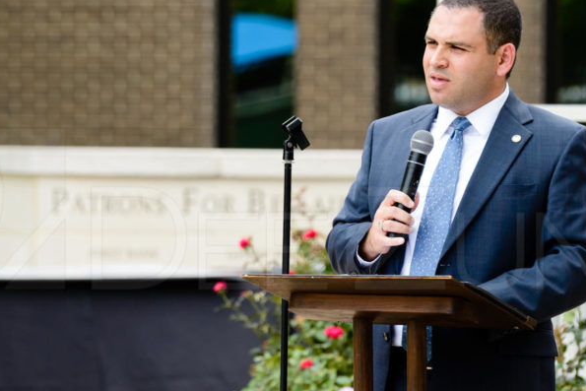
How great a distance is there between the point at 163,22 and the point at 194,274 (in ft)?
34.9

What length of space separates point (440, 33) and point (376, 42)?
1756 cm

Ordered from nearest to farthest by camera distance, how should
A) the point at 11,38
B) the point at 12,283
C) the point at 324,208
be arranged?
the point at 12,283 → the point at 324,208 → the point at 11,38

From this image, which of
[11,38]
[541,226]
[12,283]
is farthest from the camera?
[11,38]

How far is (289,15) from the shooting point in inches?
978

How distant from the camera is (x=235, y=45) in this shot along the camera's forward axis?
2486 centimetres

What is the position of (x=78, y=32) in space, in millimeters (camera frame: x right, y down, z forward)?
(-2014, -1534, 23813)

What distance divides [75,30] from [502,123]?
17822 millimetres

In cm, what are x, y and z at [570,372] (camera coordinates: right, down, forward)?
(120, 76, 1086)

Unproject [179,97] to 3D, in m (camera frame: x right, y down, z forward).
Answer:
(-1.06, -0.92, 23.73)

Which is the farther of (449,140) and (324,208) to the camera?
(324,208)

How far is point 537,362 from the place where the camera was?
20.0ft

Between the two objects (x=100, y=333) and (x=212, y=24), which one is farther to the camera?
(x=212, y=24)

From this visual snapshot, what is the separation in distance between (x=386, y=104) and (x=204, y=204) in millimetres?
4551

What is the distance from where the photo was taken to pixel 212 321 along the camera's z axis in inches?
516

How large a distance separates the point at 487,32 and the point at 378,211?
27.9 inches

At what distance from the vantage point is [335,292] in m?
5.37

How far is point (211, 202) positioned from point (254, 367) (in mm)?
7699

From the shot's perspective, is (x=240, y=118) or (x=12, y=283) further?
(x=240, y=118)

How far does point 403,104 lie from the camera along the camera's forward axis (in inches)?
961

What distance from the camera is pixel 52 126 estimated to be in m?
23.9

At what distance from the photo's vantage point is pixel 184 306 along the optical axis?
1307 centimetres

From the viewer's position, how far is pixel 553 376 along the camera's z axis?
6.21m
